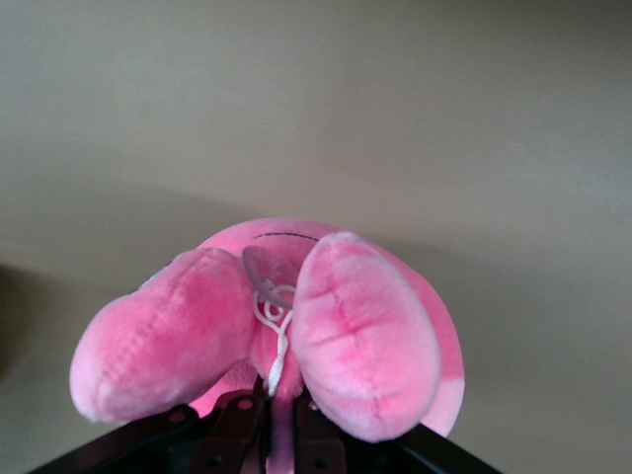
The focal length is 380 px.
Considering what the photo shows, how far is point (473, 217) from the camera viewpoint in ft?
1.183

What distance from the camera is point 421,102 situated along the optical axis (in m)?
0.342

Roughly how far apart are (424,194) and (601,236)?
6.85 inches

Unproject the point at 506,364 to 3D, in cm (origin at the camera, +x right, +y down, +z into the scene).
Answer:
(19.3, 13.0, 39.0)

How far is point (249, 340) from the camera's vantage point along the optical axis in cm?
14.8

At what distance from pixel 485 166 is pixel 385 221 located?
0.341 ft

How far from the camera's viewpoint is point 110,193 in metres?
0.373

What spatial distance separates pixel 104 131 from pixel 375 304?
1.140 ft

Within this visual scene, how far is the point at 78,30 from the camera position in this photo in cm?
34.3

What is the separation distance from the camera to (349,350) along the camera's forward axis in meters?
0.115

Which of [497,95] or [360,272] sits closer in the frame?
[360,272]

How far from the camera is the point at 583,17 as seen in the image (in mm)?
322

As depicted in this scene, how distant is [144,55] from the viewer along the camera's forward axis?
34.5 cm

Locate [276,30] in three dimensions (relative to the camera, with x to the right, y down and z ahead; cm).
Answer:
(-3.7, -18.4, 33.5)

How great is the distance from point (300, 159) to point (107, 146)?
7.34 inches

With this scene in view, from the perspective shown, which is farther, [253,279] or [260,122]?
[260,122]

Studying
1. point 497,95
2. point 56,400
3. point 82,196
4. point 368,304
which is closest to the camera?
point 368,304

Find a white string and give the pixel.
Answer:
(281, 348)
